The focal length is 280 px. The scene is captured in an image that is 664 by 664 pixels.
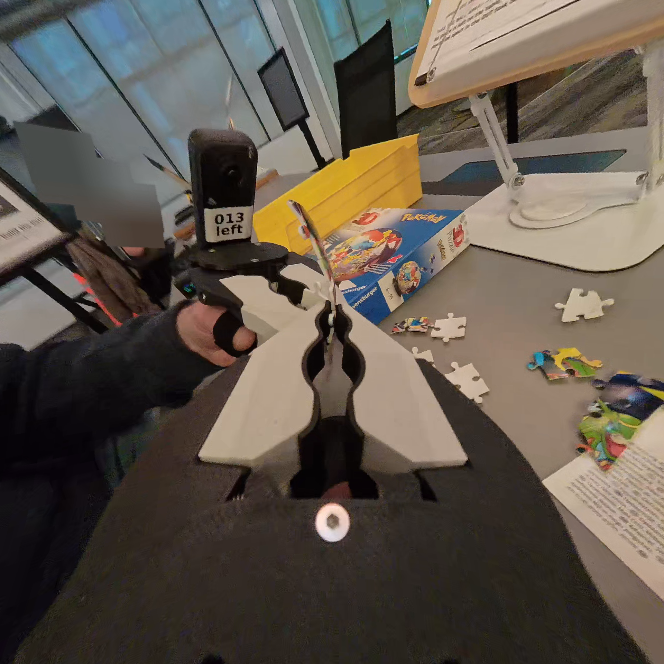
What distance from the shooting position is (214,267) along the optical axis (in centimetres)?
20.0

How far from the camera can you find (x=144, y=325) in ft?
1.024

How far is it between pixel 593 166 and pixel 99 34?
5.511 metres

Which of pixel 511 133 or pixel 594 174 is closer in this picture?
pixel 594 174

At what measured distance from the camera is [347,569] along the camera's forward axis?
44mm

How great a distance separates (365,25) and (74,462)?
6443mm

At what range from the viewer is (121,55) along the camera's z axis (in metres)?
3.518

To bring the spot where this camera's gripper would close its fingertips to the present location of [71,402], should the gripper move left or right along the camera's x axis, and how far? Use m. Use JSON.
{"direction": "left", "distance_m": 0.287}

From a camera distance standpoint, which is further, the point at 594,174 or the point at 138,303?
the point at 138,303

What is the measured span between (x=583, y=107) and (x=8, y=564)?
3469 mm

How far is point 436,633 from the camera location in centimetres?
3.8

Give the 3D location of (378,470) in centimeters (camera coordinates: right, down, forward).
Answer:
(1.2, 3.5, 7.1)

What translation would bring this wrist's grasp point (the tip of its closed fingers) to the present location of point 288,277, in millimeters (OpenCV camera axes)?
(-32, -25, 49)

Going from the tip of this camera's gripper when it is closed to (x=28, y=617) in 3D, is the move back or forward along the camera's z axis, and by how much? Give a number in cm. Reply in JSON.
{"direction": "forward", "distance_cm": 5.7}

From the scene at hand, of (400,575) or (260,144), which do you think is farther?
(260,144)

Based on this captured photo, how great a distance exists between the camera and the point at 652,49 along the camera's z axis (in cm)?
18.8

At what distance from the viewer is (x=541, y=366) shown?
0.207 meters

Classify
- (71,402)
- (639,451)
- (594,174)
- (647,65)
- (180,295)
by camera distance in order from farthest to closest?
(180,295) > (594,174) > (71,402) > (647,65) > (639,451)

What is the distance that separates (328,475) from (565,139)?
0.612m

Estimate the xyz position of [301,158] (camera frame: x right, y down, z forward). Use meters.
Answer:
(-0.526, -2.947, 4.733)

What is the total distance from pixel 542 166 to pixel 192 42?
212.22 inches

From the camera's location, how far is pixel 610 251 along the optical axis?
0.830 feet

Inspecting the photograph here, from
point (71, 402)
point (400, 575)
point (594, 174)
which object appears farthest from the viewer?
point (594, 174)

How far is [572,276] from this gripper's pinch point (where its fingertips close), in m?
0.247

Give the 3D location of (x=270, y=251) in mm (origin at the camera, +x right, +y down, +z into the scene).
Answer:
(-51, -68, 234)

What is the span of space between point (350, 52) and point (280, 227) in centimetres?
564.0

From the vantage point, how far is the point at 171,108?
154.36 inches
